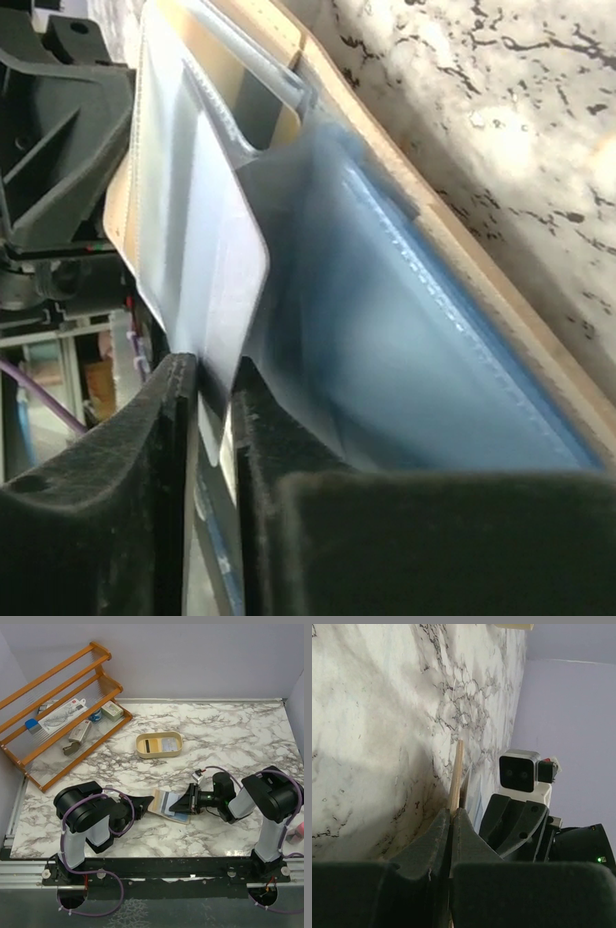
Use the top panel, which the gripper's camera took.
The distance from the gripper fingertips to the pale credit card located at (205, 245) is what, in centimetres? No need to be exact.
3 cm
